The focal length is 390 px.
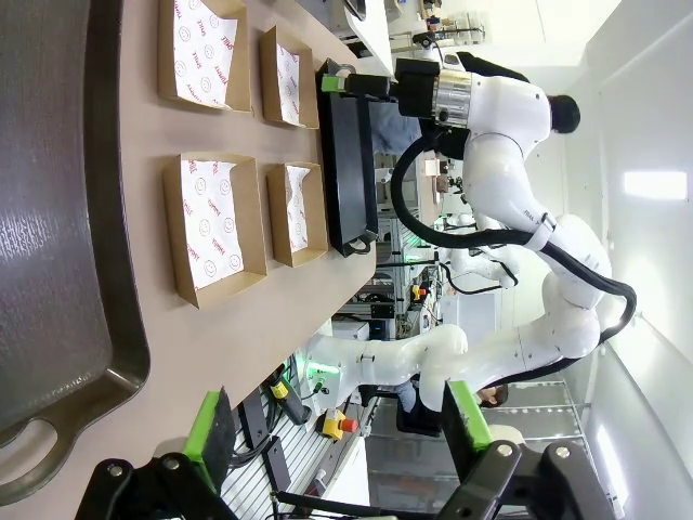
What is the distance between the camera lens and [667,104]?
1938mm

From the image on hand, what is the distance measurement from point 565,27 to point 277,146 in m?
4.366

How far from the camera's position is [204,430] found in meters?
0.102

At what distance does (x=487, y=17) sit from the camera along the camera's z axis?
11.961ft

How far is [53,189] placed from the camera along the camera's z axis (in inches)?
8.57

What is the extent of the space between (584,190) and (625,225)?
998 millimetres

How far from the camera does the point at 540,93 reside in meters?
0.485

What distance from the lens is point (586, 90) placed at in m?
3.306

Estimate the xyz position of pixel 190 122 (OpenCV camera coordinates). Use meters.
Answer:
(-0.161, -0.147, 0.365)

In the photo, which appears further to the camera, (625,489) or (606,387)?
(606,387)

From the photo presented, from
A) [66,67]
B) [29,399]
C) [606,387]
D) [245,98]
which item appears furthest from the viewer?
[606,387]

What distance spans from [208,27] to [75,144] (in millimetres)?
230

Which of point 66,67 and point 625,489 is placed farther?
point 625,489

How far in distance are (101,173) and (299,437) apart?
0.837 m

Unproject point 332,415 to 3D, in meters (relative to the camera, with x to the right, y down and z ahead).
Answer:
(-0.036, 0.420, 1.042)

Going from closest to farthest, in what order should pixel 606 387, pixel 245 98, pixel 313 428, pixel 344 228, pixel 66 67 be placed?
pixel 66 67 → pixel 245 98 → pixel 344 228 → pixel 313 428 → pixel 606 387

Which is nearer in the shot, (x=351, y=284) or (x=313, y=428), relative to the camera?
(x=351, y=284)

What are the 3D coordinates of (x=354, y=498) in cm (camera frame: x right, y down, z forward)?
(3.0, 78.9, 116.4)

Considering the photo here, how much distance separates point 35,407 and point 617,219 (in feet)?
12.834

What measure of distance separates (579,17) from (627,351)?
11.221 ft

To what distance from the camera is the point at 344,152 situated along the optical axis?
0.811m

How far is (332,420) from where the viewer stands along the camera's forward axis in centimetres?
104.0

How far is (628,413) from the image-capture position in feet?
8.331
